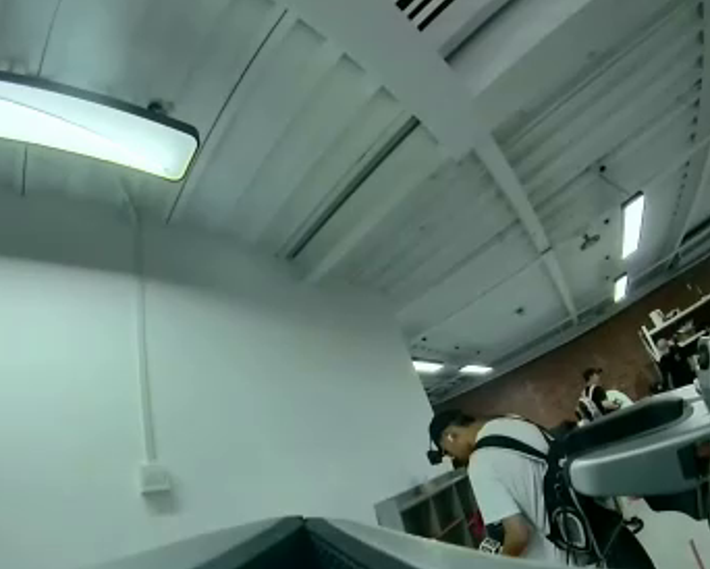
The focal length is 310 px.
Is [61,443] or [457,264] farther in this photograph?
[457,264]

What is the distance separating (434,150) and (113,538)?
197.1cm

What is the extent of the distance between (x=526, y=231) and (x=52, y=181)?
3246 millimetres

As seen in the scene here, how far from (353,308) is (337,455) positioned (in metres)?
1.129

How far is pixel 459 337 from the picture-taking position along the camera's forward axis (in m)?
4.416

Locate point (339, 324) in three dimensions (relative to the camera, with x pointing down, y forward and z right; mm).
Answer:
(253, 1980, -95)

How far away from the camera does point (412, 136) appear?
159.6 centimetres

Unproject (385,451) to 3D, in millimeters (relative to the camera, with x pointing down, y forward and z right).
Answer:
(907, 1576, 192)

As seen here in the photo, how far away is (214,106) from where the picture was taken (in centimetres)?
115.7

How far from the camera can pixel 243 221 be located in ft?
5.447

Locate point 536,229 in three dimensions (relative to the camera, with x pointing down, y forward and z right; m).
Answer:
(-0.452, 2.322, 1.360)

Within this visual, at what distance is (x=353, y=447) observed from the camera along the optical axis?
4.664 ft

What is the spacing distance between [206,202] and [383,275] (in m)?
1.502

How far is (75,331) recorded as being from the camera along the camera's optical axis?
2.663 ft

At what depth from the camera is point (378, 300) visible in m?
2.614

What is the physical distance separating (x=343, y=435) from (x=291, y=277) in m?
0.991

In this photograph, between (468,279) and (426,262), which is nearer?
(426,262)

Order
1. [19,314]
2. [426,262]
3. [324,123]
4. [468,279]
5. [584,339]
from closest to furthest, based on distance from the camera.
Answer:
[19,314] → [324,123] → [426,262] → [468,279] → [584,339]

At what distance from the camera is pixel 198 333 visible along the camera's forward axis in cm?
118.5

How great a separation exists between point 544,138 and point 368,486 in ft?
7.595

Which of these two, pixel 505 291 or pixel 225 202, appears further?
pixel 505 291

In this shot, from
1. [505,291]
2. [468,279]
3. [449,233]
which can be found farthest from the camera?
[505,291]

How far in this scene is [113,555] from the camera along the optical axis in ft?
1.577
